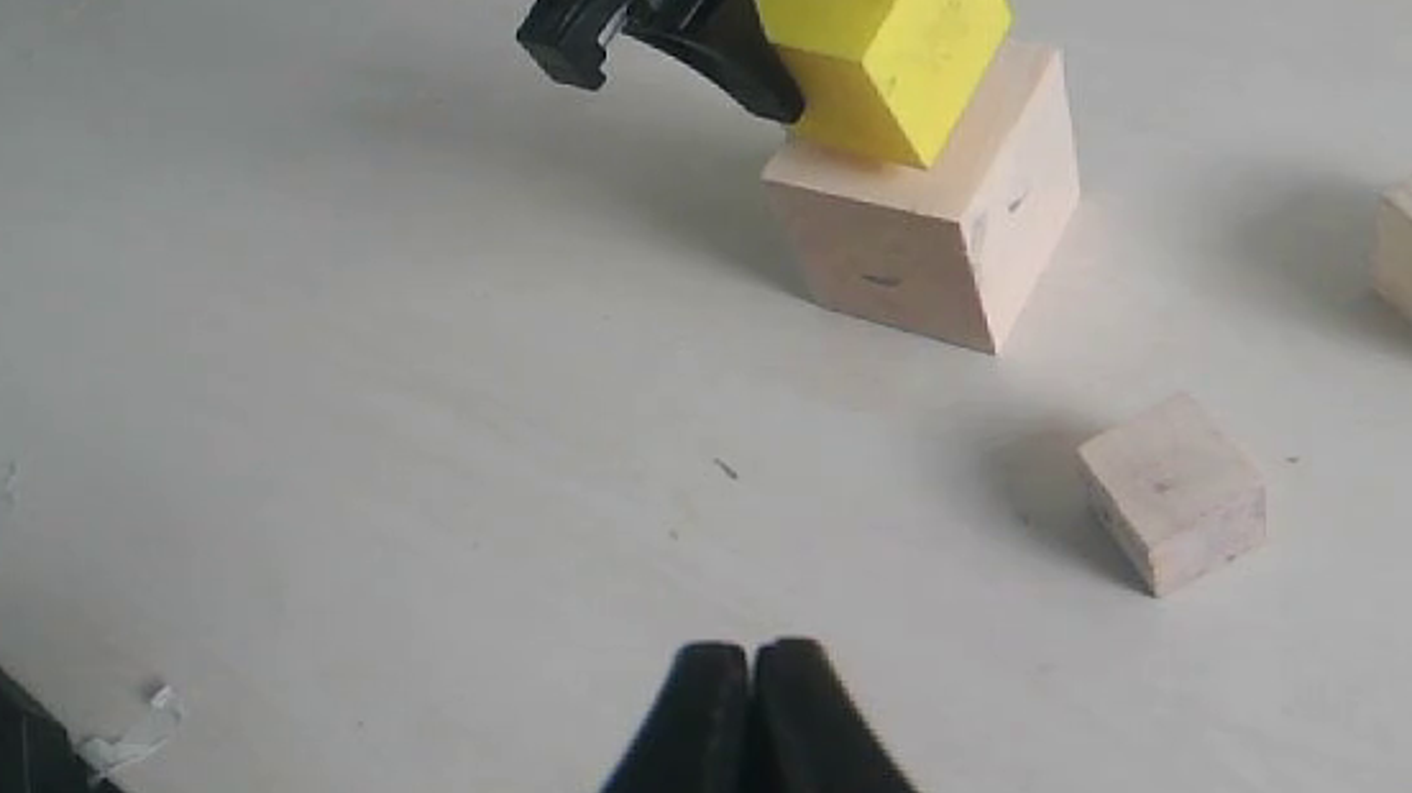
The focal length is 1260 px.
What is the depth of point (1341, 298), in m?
0.44
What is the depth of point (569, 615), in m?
0.48
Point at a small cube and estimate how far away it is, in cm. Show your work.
Position in the image: (1175, 492)
Opposite edges: (1137, 416), (1218, 569)
Size in the image = √((1218 − 1137)² + (569 − 416)²) = 173 px
Actual size ≈ 5.4 cm
Depth = focal length × actual size / size in the image = 1260 × 5.4 / 173 = 39.3 cm
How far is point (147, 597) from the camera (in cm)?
55.5
